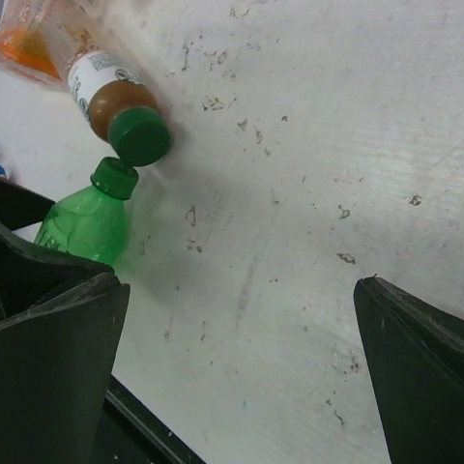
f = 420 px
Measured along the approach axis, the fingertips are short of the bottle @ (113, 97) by 18 centimeters.
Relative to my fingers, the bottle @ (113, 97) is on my left.
